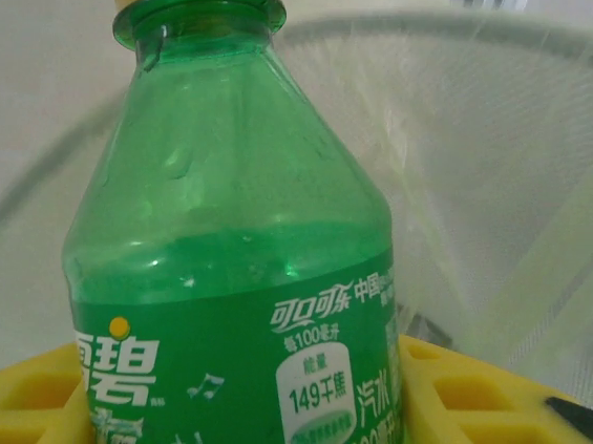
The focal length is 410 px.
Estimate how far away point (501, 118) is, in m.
0.169
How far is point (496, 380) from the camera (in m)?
0.071
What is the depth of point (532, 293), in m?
0.200
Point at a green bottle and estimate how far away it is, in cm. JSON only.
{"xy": [228, 250], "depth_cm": 5.7}
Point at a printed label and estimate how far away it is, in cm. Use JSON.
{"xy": [293, 364], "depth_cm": 5.6}
